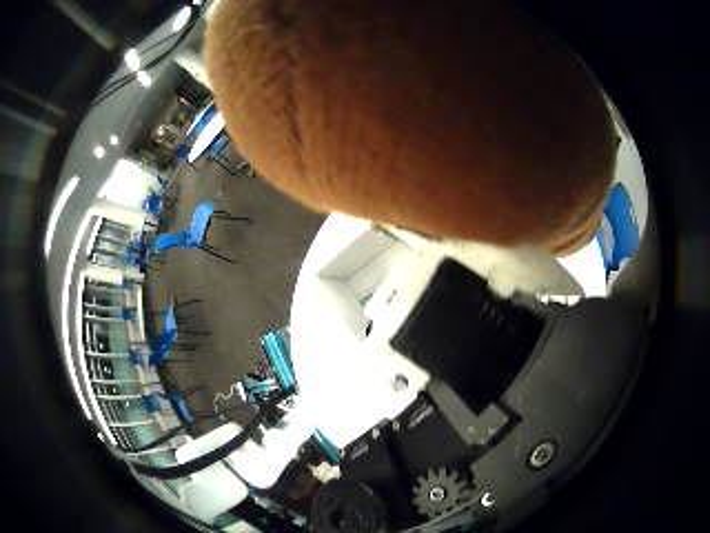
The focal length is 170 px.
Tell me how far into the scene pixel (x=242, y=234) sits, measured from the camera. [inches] approx. 67.5 in
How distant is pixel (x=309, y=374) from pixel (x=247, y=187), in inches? approx. 92.8 in
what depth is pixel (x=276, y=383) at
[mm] approx. 537 mm
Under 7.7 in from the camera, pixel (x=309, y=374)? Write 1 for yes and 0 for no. 0
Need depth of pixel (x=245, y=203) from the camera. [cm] approx. 181.7 cm
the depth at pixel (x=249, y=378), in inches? approx. 23.0 in
